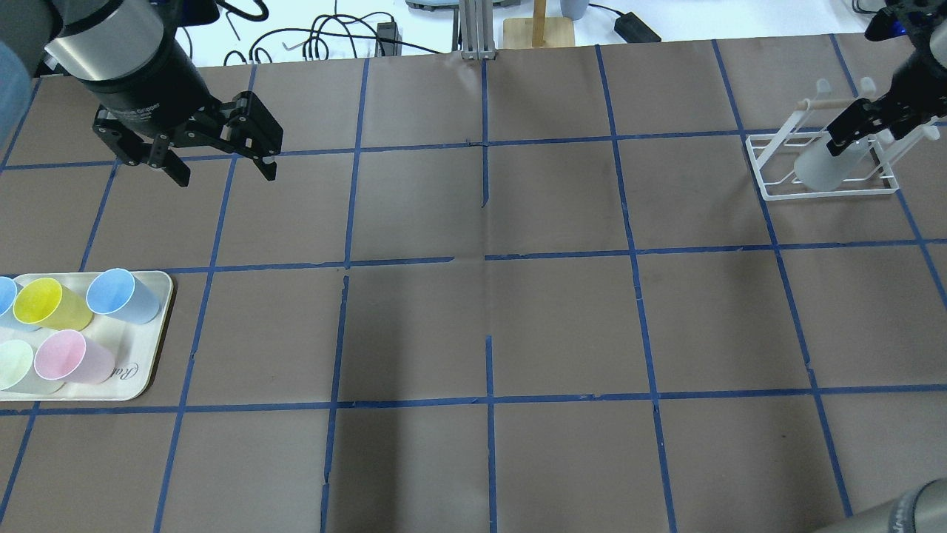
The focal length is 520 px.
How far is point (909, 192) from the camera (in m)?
0.89
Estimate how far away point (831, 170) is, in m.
0.78
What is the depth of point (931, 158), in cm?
91.1
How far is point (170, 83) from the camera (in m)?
0.39
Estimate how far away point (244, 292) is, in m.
0.88
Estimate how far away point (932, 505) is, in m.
0.29
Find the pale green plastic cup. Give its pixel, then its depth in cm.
(17, 367), 80.2 cm
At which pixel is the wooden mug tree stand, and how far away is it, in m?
(538, 30), 1.141 m
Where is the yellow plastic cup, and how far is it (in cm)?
(42, 300), 84.1 cm
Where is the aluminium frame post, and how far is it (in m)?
(476, 16), 0.972 m
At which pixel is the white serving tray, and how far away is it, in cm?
(135, 349), 84.4 cm
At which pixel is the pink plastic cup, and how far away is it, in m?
(67, 356), 0.809 m
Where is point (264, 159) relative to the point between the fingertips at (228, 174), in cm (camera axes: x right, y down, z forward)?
5.0, -0.9, -3.2
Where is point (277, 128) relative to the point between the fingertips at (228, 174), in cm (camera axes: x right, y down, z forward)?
7.0, -3.4, -5.1
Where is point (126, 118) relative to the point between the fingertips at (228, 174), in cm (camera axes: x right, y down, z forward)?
-1.5, -1.9, -13.6
